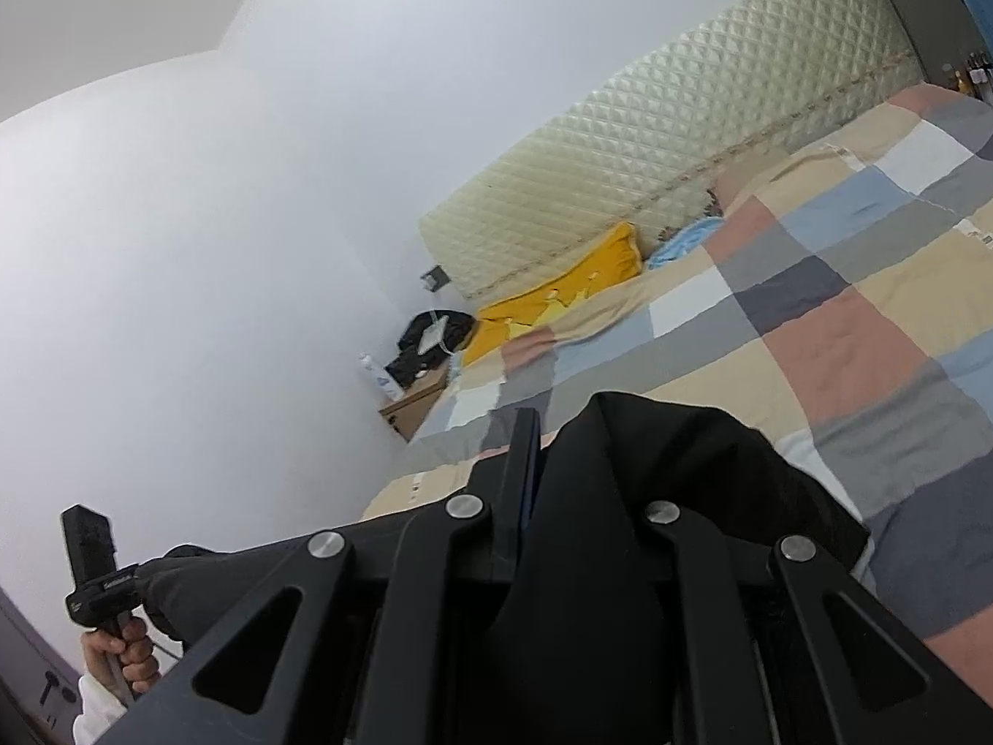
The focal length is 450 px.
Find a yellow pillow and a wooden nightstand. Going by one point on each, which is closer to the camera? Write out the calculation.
Yellow pillow: at (611, 262), depth ≈ 124.4 cm
Wooden nightstand: at (405, 413), depth ≈ 164.3 cm
Depths: 124.4 < 164.3
Answer: yellow pillow
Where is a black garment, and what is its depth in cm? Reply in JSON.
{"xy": [567, 683], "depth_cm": 4.9}
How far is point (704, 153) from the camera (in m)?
1.193
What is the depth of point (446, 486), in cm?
89.9
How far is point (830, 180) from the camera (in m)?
0.816
